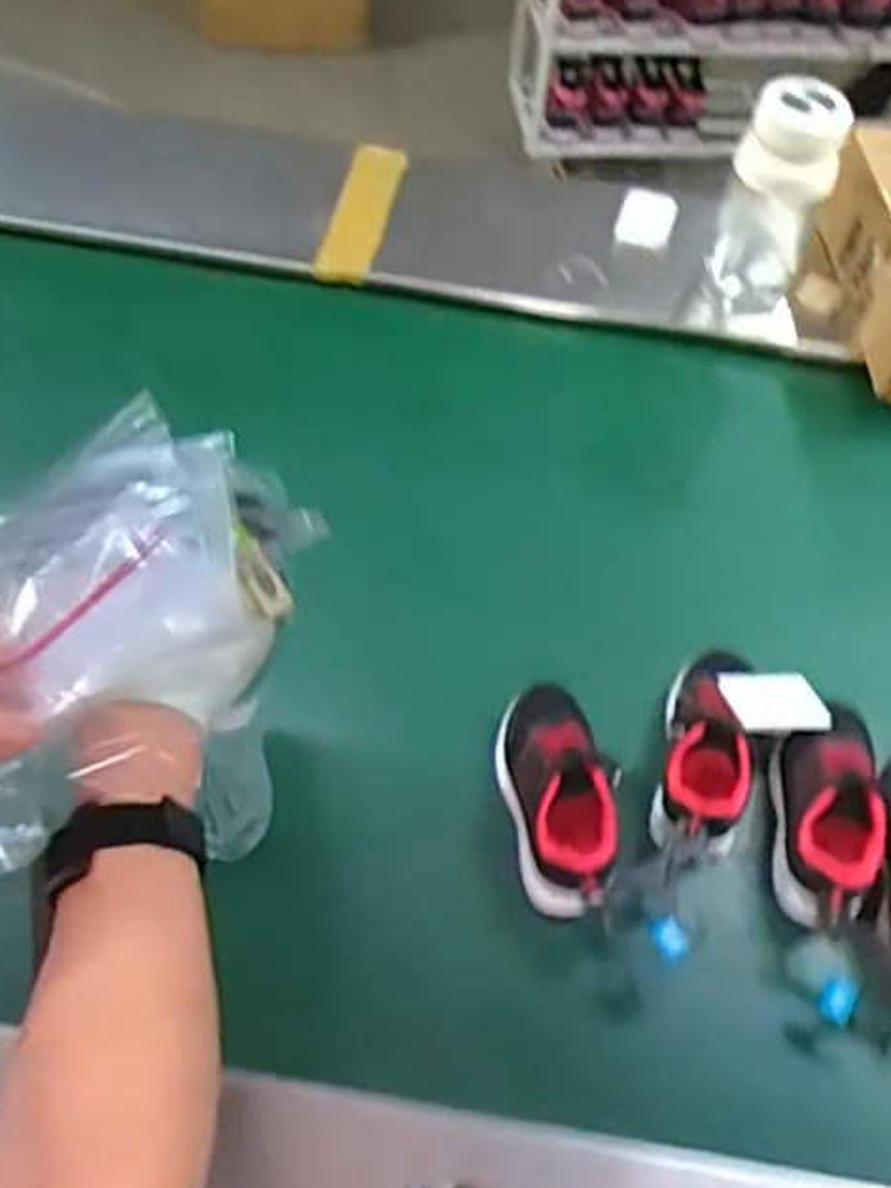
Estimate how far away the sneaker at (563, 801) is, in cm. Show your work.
Edges: (534, 685), (590, 910)
True size parallel to the image plane ≈ 17.3 cm
Size in the image = √((590 - 534)² + (910 - 685)²) = 232 px
Focal length ≈ 1060 px
Distance = focal length × true size / size in the image = 1060 × 17.3 / 232 = 79.0 cm
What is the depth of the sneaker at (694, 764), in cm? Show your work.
Edges: (722, 651), (697, 842)
True size parallel to the image plane ≈ 14.6 cm
Size in the image = √((722 - 697)² + (842 - 651)²) = 193 px
Distance = focal length × true size / size in the image = 1060 × 14.6 / 193 = 80.2 cm
